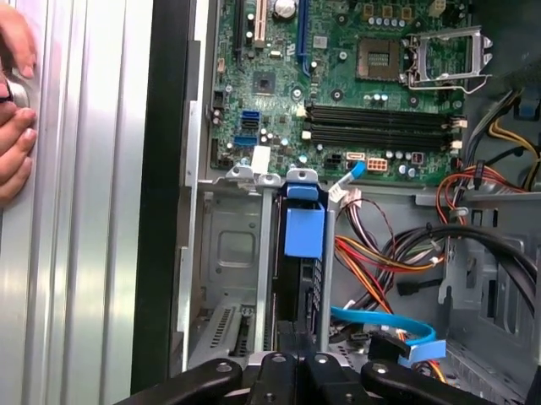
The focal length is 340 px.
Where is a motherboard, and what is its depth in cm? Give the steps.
Location: (327, 84)
Endpoints: (213, 77), (464, 93)
Size in pixels = √((464 − 213)² + (93 − 77)²) = 252 px
Real size ≈ 24.9 cm
Distance from the camera = focal length × real size ÷ size in pixels = 340 × 24.9 ÷ 252 = 33.6 cm
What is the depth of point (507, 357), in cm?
25.5
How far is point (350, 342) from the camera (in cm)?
28.2
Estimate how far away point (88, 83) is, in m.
0.342
